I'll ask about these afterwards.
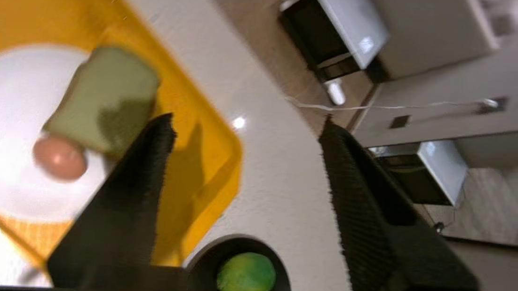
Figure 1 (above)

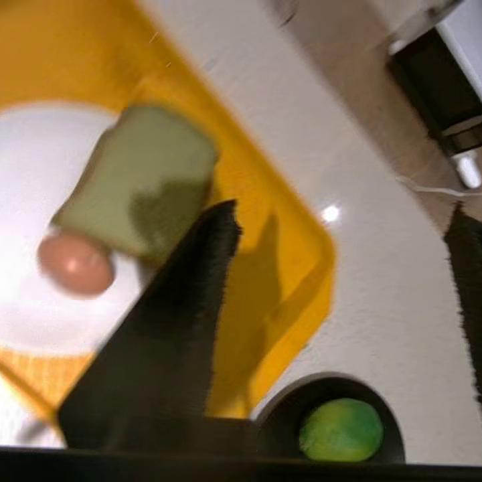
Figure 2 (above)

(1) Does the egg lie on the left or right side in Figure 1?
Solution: left
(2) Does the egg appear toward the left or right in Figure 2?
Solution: left
